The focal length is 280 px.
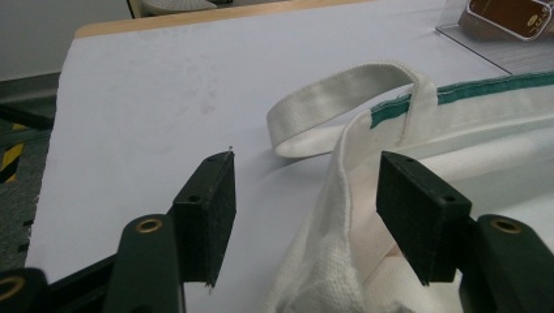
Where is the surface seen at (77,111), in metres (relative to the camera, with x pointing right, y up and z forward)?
(-0.166, 0.037, 0.235)

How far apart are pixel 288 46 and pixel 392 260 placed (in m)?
0.262

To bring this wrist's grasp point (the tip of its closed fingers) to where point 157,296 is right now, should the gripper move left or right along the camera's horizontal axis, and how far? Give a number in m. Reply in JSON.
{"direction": "left", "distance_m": 0.031}

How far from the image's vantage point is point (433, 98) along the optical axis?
147 millimetres

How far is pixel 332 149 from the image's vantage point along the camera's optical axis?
20.4cm

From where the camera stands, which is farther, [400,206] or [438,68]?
[438,68]

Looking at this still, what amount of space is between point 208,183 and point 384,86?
0.110 meters

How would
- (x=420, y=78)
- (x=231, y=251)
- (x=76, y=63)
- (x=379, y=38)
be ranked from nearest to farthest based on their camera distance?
1. (x=420, y=78)
2. (x=231, y=251)
3. (x=76, y=63)
4. (x=379, y=38)

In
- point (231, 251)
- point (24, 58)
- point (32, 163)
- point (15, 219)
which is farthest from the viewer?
point (24, 58)

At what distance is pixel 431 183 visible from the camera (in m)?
0.078

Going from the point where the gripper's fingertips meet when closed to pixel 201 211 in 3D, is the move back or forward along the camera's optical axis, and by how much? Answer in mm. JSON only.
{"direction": "back", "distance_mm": 43}

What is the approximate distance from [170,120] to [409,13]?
37.0cm

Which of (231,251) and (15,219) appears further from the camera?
(15,219)

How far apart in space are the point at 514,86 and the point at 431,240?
0.150 meters

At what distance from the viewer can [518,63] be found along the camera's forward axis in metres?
0.314

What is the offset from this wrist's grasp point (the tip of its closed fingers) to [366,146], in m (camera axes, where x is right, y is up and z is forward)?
(0.033, 0.011, 0.024)

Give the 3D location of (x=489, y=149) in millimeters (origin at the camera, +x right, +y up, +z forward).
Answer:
(124, 4, 163)

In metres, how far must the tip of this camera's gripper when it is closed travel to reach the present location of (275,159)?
0.094

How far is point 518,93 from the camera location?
16.7 cm

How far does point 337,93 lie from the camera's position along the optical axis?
0.490ft

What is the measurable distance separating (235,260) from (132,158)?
4.28 inches

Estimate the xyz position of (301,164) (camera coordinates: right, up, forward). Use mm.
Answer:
(18, -7, 202)

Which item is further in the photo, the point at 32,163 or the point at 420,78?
the point at 32,163

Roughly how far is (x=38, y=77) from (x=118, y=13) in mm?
418

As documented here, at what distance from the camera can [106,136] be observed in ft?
0.709

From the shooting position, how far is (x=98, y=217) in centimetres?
17.0

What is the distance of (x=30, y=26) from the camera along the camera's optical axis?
101.7cm
